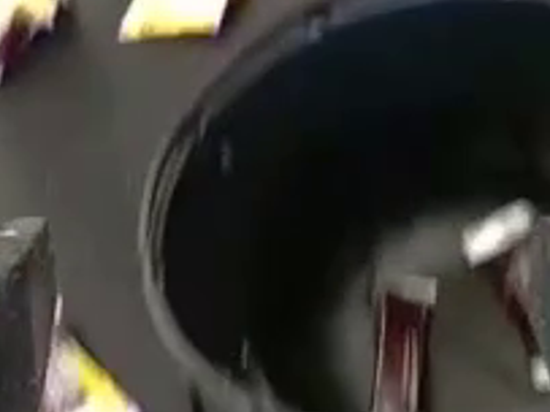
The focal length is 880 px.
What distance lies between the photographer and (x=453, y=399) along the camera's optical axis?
1.187 feet

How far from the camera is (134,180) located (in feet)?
1.606

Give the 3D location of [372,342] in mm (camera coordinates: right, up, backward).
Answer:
(40, -57, -384)

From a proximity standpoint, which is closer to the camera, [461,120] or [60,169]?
[461,120]

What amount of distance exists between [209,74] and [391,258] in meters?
0.178

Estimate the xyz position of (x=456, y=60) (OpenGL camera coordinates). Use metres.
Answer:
(0.070, 0.057, -0.345)

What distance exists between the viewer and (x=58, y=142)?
52.7cm

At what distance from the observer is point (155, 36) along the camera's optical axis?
55.1cm

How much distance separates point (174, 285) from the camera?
28.5 centimetres

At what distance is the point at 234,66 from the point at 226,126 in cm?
2.3

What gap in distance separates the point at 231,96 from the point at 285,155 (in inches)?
1.62

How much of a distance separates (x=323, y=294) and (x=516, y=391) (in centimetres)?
8.6

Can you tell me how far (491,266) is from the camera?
38.2 cm

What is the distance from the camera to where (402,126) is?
37.3 centimetres

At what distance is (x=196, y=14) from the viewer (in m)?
0.538

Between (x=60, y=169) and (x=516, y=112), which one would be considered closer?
(x=516, y=112)

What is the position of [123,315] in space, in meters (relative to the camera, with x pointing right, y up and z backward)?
(-0.076, -0.054, -0.441)

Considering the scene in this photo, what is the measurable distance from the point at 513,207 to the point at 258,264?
0.119 meters

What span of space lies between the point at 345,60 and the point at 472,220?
102 millimetres

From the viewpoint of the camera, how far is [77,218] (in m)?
0.486
